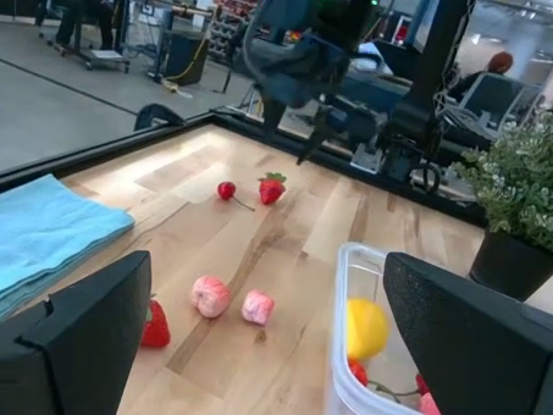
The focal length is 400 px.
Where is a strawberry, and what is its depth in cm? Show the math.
Location: (155, 339)
Edges: (154, 347), (161, 308)
Apparent size = √((161 - 154)² + (347 - 308)²) = 40 px
Real size ≈ 2.8 cm
Distance from the camera = focal length · real size / apparent size = 400 · 2.8 / 40 = 28.0 cm
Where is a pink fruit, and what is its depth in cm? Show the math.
Location: (210, 297)
Edges: (195, 281), (224, 310)
Apparent size = √((224 - 195)² + (310 - 281)²) = 41 px
Real size ≈ 3.3 cm
Distance from the camera = focal length · real size / apparent size = 400 · 3.3 / 41 = 32.2 cm
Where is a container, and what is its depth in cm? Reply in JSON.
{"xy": [350, 398], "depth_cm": 21.8}
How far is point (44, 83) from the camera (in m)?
3.33
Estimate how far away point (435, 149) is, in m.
0.72
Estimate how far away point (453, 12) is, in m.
0.55
